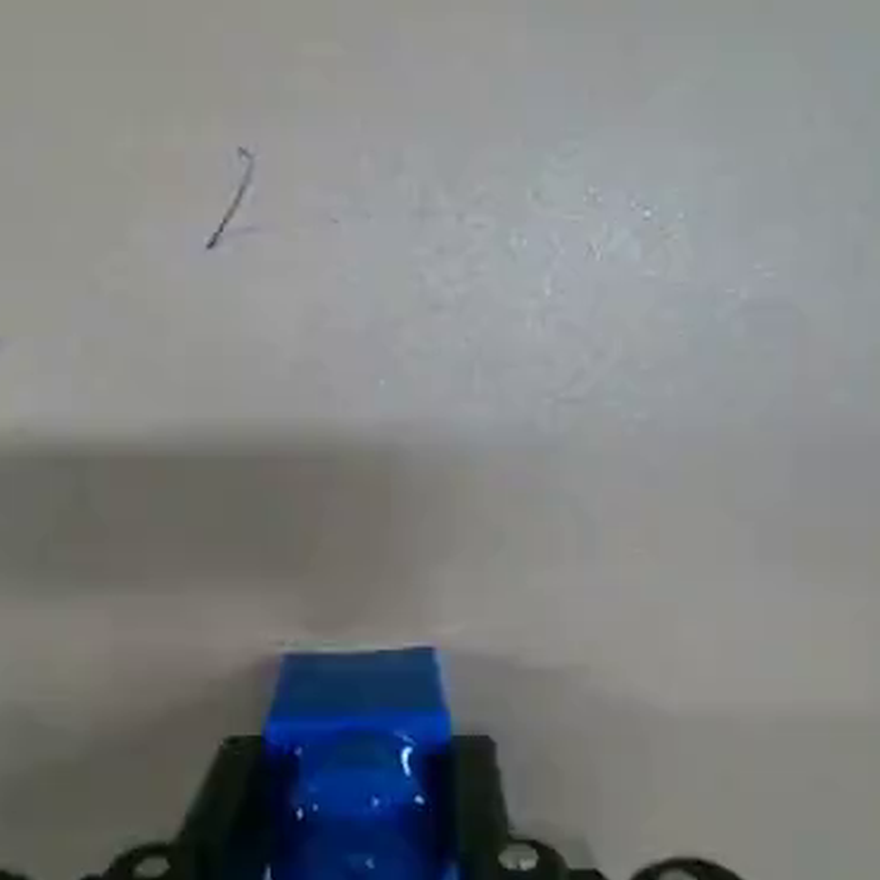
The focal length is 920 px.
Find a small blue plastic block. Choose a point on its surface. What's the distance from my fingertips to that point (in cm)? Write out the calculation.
Where the fingertips would meet: pixel (365, 776), depth ≈ 15.6 cm
Small blue plastic block: pixel (356, 724), depth ≈ 15.1 cm
Ahead = object depth − fingertip depth = 15.1 − 15.6 = -0.5 cm
Right of the fingertips ≈ -0.1 cm
Down from the fingertips ≈ -1.0 cm
Straight-line distance = √(ahead² + right² + down²) = √((-0.5)² + (-0.1)² + (-1.0)²) = 1.1 cm
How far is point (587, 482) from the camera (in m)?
0.18
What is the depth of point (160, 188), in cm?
17.7
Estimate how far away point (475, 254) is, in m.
0.18
